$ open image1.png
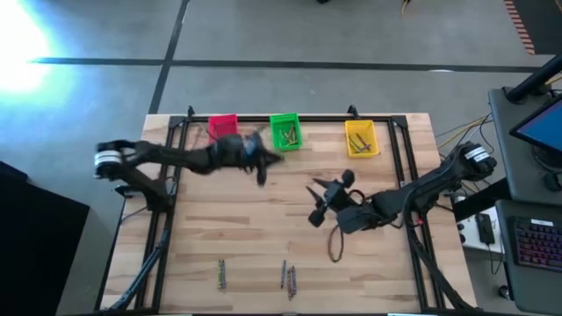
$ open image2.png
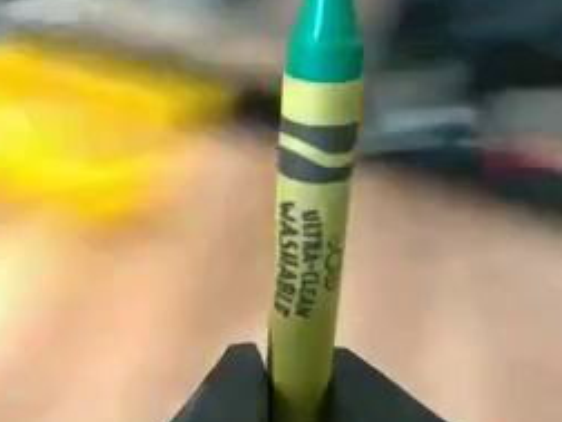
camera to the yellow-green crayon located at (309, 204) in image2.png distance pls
About 8.3 cm.
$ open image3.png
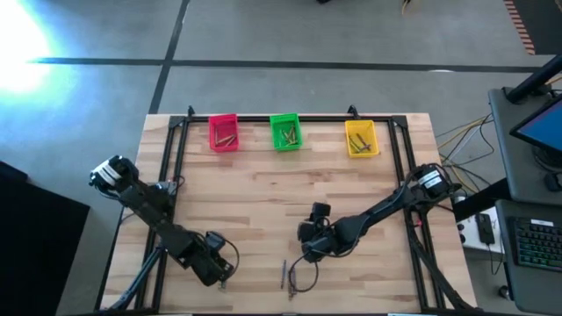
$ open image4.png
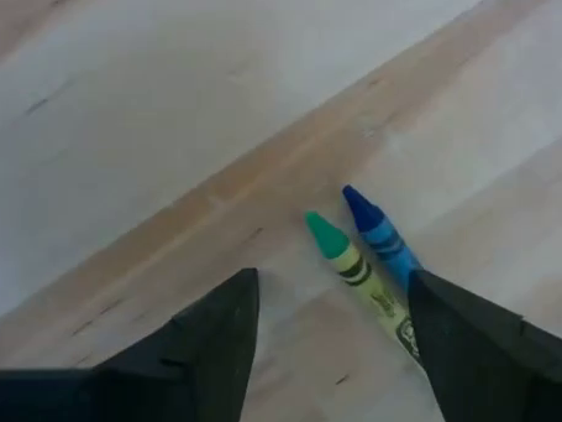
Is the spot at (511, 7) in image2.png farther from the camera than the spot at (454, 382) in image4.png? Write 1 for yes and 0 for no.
1
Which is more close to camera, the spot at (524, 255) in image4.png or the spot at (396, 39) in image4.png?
The spot at (396, 39) in image4.png.
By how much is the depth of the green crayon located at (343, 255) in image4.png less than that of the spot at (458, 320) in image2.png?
32.5 cm.
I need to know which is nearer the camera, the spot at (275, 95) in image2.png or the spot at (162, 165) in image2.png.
The spot at (162, 165) in image2.png.
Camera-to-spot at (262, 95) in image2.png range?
About 60.7 cm.
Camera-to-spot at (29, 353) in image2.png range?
About 32.4 cm.
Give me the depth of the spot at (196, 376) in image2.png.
About 34.1 cm.
